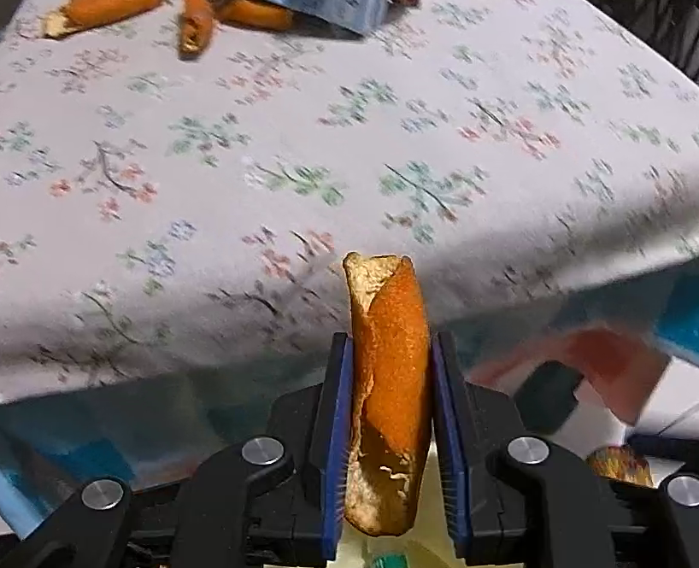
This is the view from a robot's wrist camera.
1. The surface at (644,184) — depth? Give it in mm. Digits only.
235
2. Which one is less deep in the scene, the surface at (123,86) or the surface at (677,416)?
surface at (123,86)
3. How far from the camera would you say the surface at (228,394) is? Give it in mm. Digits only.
251
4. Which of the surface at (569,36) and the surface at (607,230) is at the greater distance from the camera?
surface at (569,36)
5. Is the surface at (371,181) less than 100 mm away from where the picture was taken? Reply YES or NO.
NO
